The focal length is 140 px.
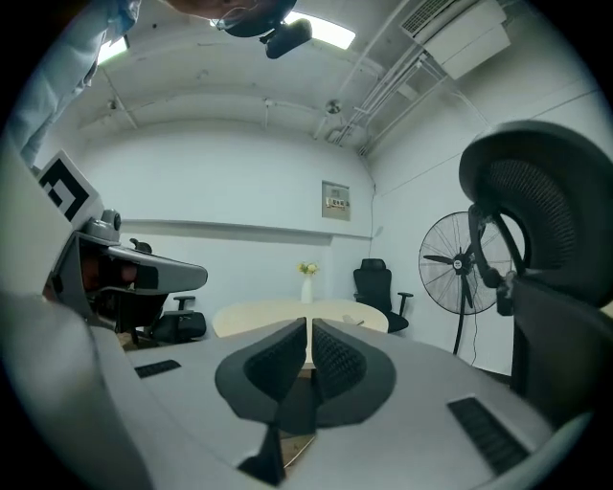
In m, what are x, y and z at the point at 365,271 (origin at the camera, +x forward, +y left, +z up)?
(1.935, -0.777, -0.403)

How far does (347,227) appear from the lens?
6.662 ft

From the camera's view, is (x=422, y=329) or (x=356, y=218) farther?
(x=356, y=218)

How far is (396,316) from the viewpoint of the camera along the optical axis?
4.961 ft

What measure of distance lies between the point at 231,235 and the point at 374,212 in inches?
84.04

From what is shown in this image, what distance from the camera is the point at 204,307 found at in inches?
55.41

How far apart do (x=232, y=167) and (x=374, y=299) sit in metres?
2.560

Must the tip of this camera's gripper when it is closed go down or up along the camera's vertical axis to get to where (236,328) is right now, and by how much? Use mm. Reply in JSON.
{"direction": "down", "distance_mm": 355}

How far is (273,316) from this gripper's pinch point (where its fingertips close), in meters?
0.822

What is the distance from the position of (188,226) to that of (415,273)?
112.71 inches

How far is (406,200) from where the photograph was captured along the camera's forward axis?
1.711 m

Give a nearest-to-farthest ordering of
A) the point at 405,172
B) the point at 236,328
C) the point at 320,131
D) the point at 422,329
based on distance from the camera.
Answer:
the point at 236,328, the point at 422,329, the point at 405,172, the point at 320,131

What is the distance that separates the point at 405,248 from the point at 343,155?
1825 millimetres

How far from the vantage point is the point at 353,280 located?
200.9 cm

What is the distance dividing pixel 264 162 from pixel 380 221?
1.929 meters

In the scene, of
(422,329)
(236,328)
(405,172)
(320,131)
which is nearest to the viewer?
(236,328)

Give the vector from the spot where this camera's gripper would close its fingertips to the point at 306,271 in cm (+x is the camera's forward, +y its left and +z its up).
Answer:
(102.6, 2.7, -17.5)

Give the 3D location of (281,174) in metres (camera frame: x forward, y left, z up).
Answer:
(1.805, 0.393, 0.917)

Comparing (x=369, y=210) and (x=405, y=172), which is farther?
(x=369, y=210)

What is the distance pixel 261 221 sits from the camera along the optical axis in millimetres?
1635

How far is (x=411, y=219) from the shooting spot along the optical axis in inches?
64.49

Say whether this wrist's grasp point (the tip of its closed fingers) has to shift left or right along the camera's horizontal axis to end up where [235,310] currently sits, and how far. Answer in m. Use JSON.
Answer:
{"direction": "left", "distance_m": 0.479}

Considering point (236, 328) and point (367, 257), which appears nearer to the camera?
point (236, 328)

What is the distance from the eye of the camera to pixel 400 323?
4.209ft

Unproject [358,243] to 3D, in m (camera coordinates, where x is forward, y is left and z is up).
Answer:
(2.121, -0.735, -0.012)

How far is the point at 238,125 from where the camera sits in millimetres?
1690

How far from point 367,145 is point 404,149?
2.412ft
